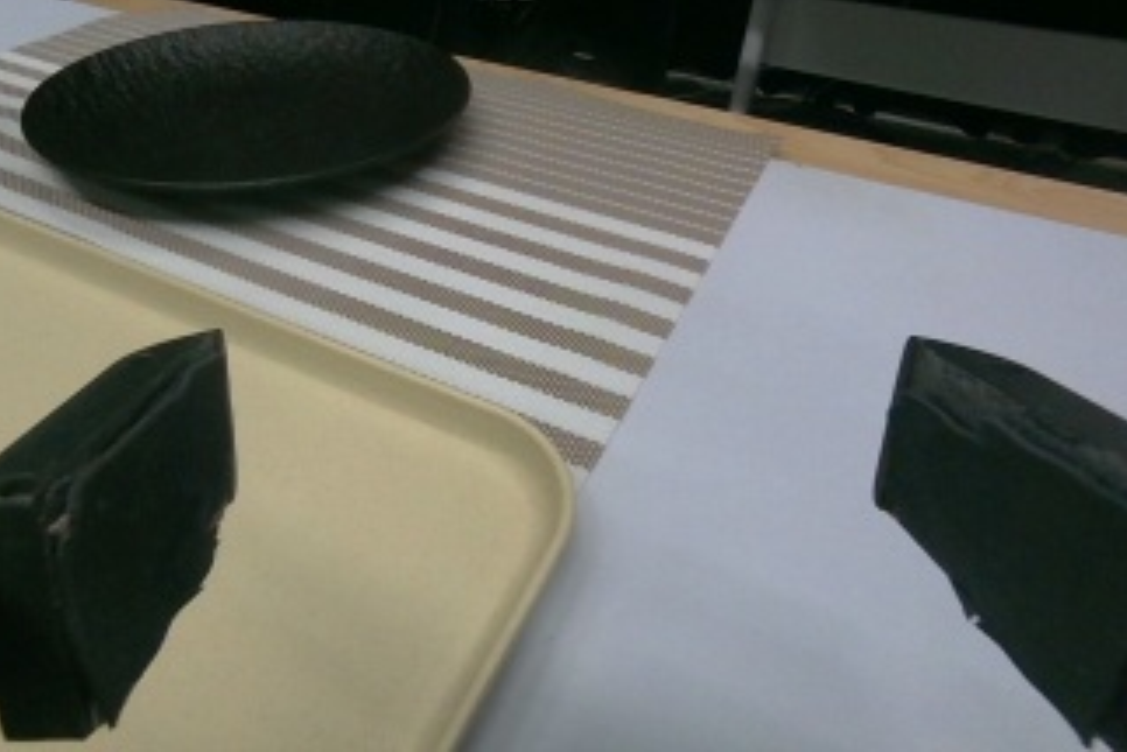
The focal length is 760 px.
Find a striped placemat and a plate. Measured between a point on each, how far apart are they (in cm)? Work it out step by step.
Striped placemat: at (498, 264), depth ≈ 29.4 cm
Plate: at (260, 103), depth ≈ 38.8 cm
Difference across the image ≈ 15.0 cm
Depth difference = 38.8 − 29.4 = 9.4 cm
Straight-line distance = √(difference across the image² + depth difference²) = √(15.0² + 9.4²) = 17.7 cm
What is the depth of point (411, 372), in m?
0.223
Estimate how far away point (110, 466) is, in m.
0.065
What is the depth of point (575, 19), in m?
1.851
